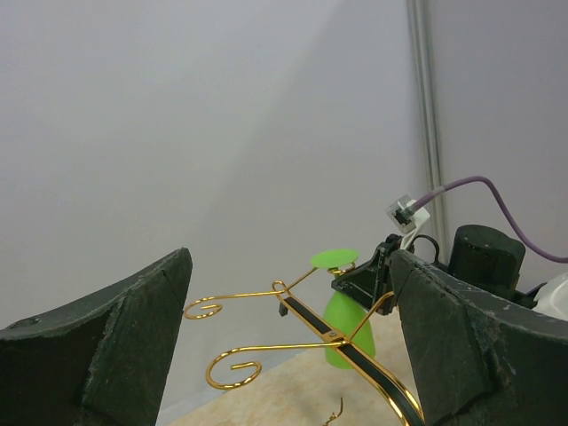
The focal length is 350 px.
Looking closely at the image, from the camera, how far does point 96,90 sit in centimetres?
55.8

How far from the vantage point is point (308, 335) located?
2.686 ft

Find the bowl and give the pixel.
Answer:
(348, 333)

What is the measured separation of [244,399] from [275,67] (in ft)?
2.164

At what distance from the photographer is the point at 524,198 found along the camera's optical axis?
29.25 inches

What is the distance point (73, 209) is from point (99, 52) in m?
0.258

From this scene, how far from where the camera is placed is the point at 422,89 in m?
0.872

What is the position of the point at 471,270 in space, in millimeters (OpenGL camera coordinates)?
(204, -63, -385)

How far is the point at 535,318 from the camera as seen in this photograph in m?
0.077

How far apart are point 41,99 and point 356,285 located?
55.3 centimetres

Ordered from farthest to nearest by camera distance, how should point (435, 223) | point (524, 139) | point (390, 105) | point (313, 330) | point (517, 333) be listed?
point (435, 223) > point (390, 105) > point (524, 139) > point (313, 330) > point (517, 333)

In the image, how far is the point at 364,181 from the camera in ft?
2.754

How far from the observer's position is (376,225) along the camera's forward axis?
87.5cm

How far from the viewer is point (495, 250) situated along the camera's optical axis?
369mm

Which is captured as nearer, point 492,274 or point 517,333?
point 517,333

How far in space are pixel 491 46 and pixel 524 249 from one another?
0.545 meters

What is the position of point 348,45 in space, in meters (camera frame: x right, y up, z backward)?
(0.133, 0.375, -0.771)

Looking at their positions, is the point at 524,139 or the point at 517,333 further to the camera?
the point at 524,139
